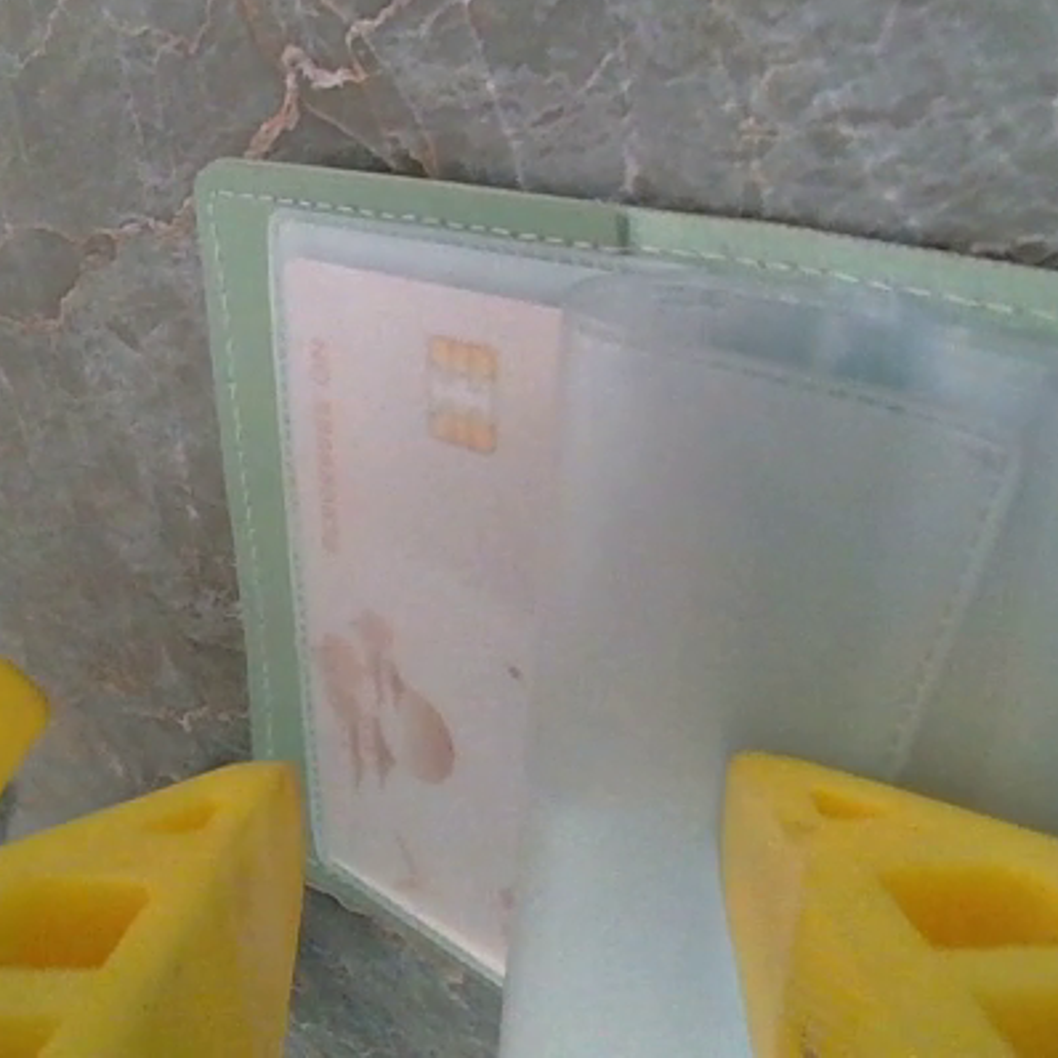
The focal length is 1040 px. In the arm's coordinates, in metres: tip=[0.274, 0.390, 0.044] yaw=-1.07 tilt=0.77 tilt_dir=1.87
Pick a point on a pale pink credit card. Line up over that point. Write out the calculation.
Pale pink credit card: at (418, 381)
Where the gripper would land: (601, 736)
Gap right in the image ≈ -0.025 m
Gap up in the image ≈ 0.032 m
Image right, in the arm's axes = (cos(yaw), sin(yaw)) = (cos(-1.07), sin(-1.07)) = (0.480, -0.877)
Image up, in the arm's axes = (-sin(yaw), cos(yaw)) = (0.877, 0.480)
Move = gap right × image right + gap up × image up = -0.025 × (0.480, -0.877) + 0.032 × (0.877, 0.480) = (0.016, 0.037) m
Target = tip + move = (0.274, 0.390) + (0.016, 0.037) = (0.290, 0.427) m
Length of the move = √(0.016² + 0.037²) = 0.040 m
Lined up to begin with (within 0.02 m)? 0.040 ≥ 0.02, so no
